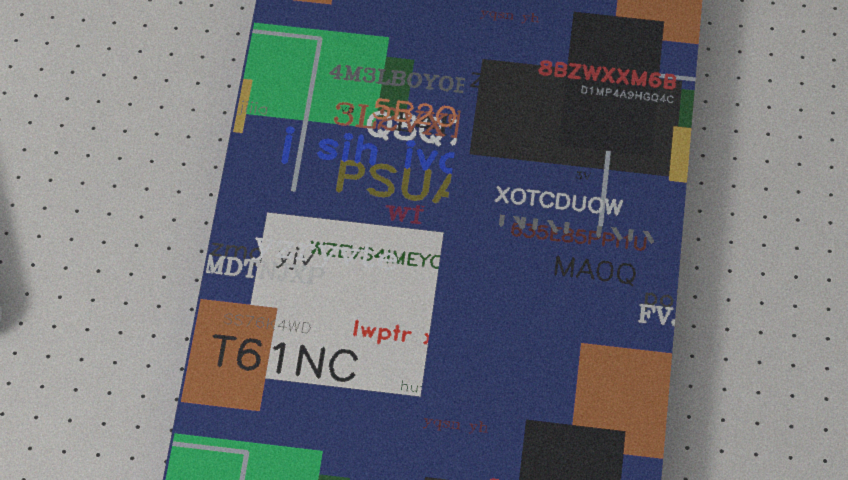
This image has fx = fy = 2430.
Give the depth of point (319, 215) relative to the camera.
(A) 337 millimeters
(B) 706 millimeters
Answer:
(B)
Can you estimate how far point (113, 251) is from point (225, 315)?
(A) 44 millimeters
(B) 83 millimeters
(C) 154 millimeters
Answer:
(A)
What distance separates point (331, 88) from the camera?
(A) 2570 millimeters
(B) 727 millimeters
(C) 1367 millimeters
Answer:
(B)
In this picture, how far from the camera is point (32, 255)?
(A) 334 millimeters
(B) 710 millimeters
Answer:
(B)
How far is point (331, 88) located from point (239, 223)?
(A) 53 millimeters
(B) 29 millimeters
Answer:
(A)
